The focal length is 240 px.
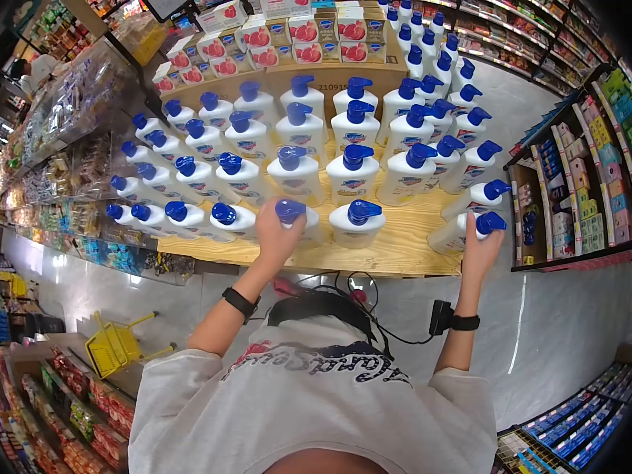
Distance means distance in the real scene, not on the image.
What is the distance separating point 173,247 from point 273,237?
0.458 metres

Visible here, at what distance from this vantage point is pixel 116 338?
942 mm

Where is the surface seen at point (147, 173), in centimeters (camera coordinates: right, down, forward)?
(-40.0, -15.1, 46.3)

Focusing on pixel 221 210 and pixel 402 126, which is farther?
pixel 402 126

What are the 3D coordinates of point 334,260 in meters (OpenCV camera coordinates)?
(0.047, 0.059, 0.613)

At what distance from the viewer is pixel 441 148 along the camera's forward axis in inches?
16.74

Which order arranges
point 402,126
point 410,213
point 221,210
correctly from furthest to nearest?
point 410,213, point 402,126, point 221,210

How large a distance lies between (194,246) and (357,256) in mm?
476

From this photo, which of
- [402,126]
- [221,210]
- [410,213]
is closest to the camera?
[221,210]

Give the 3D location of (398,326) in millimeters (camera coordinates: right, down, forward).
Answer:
(541, 576, 1443)

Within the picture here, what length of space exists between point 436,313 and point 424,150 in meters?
0.310

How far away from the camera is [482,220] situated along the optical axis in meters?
0.368

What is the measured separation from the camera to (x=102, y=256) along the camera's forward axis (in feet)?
3.132

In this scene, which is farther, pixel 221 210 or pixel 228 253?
pixel 228 253

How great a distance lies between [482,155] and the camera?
42.5 centimetres

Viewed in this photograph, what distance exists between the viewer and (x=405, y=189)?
0.506 m

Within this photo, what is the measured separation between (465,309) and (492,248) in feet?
0.393

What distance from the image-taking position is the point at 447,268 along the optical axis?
1.910 feet

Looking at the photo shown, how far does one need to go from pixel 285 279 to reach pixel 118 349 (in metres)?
1.139

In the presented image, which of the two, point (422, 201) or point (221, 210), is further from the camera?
point (422, 201)

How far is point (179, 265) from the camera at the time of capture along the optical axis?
3.094 ft

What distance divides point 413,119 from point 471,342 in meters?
0.446

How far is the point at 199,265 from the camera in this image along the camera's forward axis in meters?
0.964
